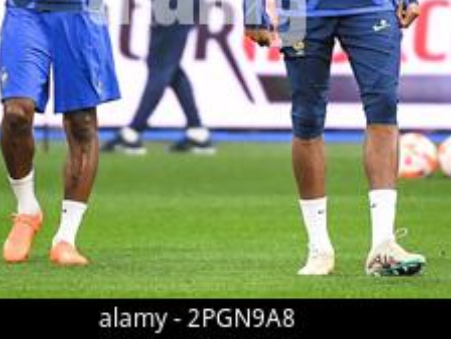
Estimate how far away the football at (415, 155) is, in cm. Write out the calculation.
Edges: (416, 132), (416, 178)
Physical size ≈ 33.1 cm
Size in the image = 178 − 132 = 46 px
Focal length ≈ 2290 px
Distance = focal length × physical size / size in the image = 2290 × 33.1 / 46 = 1647.8 cm
